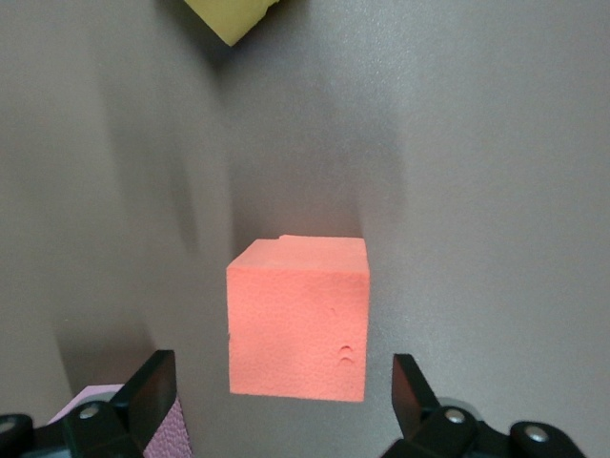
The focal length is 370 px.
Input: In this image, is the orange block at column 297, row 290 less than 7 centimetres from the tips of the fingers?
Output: Yes
